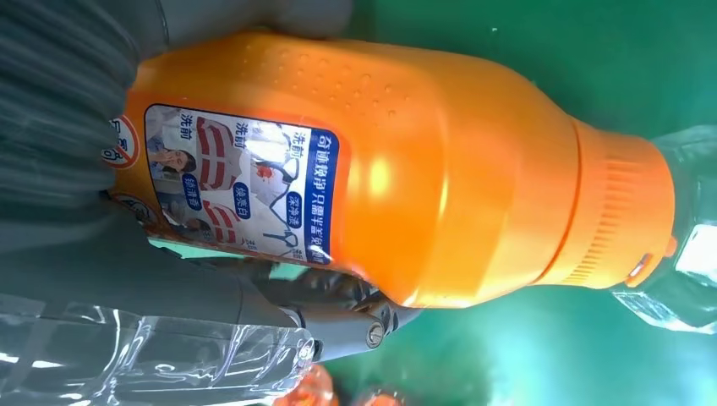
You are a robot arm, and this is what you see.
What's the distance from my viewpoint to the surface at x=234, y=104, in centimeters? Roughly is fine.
14 cm

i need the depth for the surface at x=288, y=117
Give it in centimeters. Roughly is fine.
14 cm

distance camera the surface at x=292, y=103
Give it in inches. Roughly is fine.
6 in

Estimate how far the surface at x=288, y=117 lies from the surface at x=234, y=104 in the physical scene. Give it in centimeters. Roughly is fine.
2 cm

